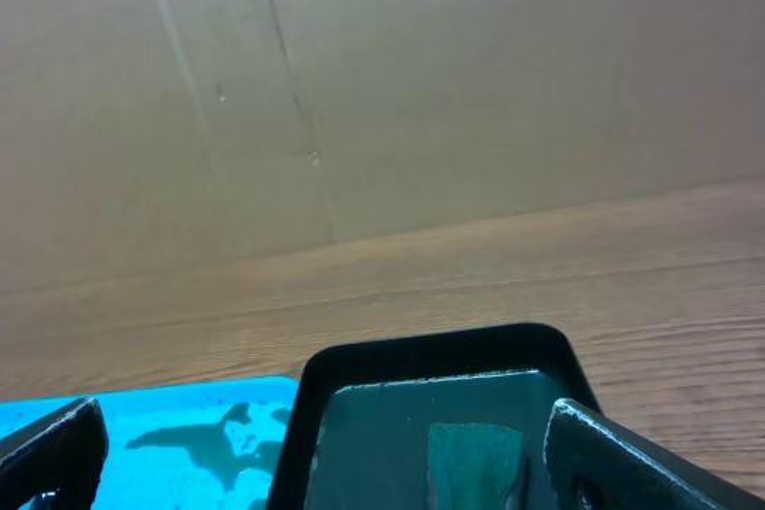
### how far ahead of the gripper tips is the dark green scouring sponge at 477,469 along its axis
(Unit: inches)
4.2 inches forward.

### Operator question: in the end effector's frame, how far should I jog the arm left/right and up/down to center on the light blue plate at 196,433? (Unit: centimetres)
Go 10.5 centimetres left and 21.7 centimetres down.

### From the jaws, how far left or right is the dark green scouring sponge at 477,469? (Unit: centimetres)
8.3 centimetres right or so.

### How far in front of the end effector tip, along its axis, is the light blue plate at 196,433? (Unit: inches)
Roughly 8.1 inches ahead of the tips.

